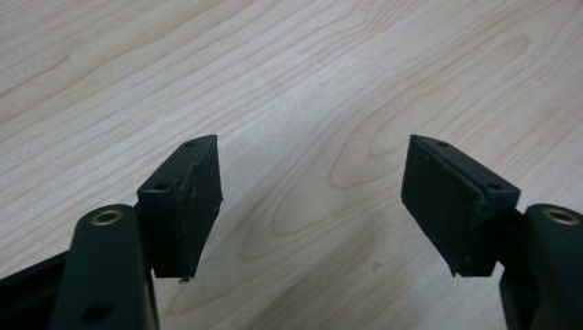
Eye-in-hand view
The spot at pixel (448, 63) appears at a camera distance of 5.7 inches.
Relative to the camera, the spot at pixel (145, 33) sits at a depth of 6.0 inches.
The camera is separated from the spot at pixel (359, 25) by 6.0 inches.
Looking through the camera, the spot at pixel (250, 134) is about 5.2 inches away.
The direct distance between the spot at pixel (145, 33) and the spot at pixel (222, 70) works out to 1.9 inches.
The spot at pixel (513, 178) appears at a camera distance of 4.9 inches.
